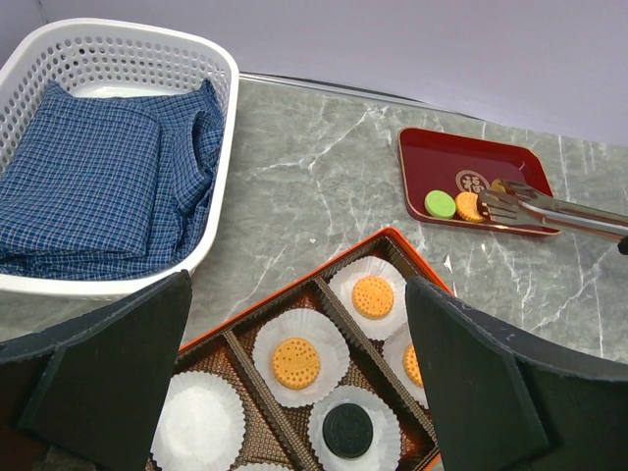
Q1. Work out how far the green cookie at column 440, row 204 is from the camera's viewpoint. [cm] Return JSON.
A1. {"answer_cm": 52.3}

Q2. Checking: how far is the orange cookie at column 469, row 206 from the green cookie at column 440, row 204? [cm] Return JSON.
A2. {"answer_cm": 4.3}

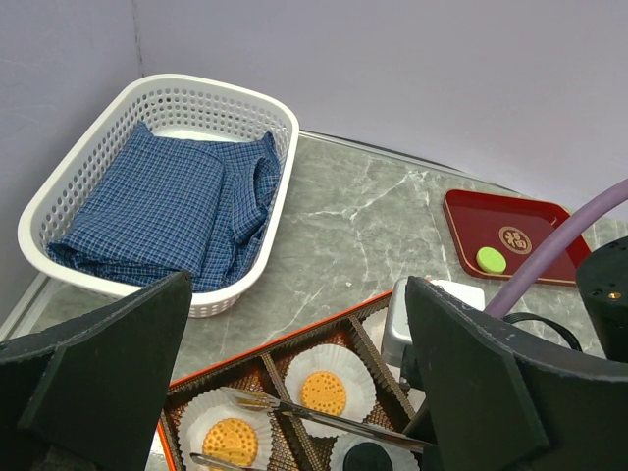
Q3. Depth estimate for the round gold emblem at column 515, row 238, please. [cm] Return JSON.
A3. {"answer_cm": 61.3}

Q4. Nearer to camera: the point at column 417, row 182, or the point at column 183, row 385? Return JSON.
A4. {"answer": "point at column 183, row 385"}

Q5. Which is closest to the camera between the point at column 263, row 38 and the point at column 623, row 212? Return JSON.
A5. {"answer": "point at column 263, row 38"}

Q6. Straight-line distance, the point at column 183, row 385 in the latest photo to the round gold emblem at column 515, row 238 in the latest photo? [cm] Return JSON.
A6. {"answer_cm": 53.4}

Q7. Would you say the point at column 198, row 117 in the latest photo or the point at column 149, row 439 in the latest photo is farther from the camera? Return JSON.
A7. {"answer": "point at column 198, row 117 in the latest photo"}

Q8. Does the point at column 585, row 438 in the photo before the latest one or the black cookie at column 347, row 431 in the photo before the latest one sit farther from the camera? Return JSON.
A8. {"answer": "black cookie at column 347, row 431 in the photo before the latest one"}

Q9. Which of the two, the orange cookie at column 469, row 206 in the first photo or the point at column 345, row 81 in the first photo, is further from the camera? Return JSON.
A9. {"answer": "point at column 345, row 81 in the first photo"}

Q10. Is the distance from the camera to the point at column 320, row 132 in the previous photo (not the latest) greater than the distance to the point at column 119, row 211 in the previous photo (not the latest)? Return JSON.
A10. {"answer": true}

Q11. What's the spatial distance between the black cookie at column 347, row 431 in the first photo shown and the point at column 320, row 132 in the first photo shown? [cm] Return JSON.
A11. {"answer_cm": 39.5}

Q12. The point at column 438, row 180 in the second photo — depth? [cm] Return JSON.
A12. {"answer_cm": 66.8}

